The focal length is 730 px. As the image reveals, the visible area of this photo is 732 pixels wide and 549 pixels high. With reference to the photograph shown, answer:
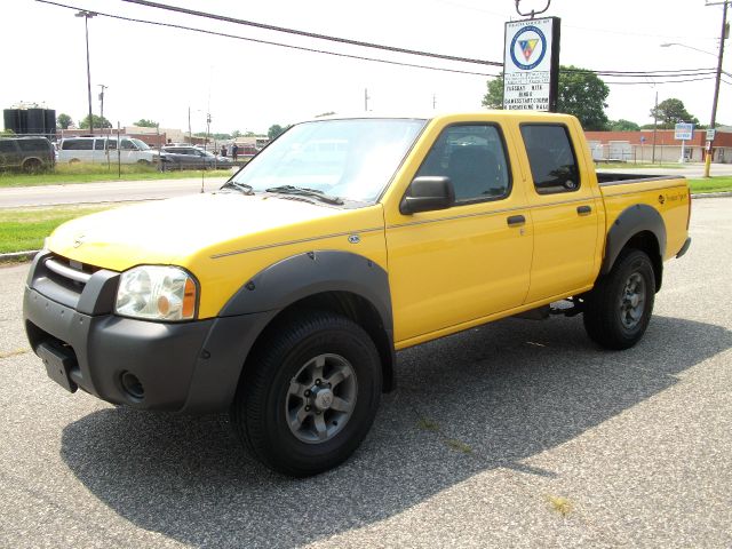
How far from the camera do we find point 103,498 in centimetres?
345

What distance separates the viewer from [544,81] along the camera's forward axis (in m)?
15.1

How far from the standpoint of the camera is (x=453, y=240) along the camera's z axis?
4.29 meters

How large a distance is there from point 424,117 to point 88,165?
30.3 m

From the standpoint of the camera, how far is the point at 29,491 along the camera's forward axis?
3.50 m

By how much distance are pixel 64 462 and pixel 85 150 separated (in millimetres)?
33964

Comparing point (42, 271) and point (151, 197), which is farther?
point (151, 197)

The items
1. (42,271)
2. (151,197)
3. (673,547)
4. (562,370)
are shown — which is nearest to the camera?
(673,547)

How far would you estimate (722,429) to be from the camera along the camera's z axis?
4297mm

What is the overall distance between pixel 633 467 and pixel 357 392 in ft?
4.84

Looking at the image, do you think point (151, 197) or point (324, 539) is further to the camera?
point (151, 197)

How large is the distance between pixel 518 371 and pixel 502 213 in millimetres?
1376

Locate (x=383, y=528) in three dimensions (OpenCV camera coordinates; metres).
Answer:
(0.08, 1.11, 3.19)

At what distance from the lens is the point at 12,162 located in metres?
27.9

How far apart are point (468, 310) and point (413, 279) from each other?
1.86ft

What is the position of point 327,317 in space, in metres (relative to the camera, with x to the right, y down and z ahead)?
(-0.19, 0.21, 3.65)

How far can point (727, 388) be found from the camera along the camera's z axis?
5023 millimetres

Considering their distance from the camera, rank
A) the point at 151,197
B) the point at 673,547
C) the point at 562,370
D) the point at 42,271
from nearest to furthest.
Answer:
the point at 673,547 → the point at 42,271 → the point at 562,370 → the point at 151,197

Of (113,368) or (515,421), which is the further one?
(515,421)

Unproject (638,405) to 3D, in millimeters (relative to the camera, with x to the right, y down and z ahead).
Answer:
(1743, 837, 4680)

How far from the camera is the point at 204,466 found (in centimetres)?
379

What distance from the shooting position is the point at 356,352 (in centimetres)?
374

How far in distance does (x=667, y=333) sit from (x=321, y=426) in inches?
158
